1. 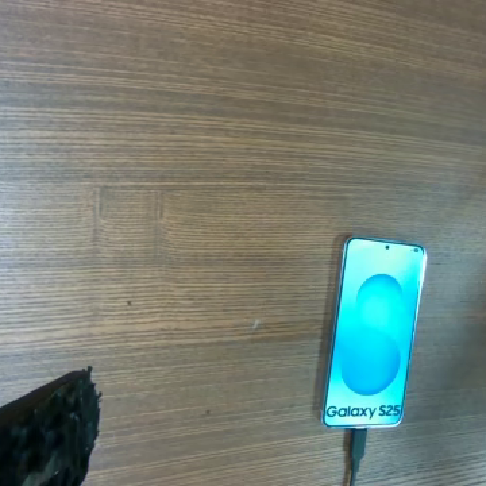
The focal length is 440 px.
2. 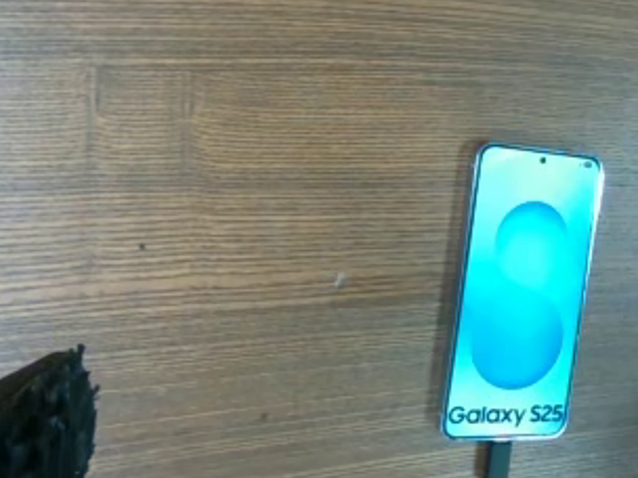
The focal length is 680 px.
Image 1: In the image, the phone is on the right.
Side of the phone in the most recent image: right.
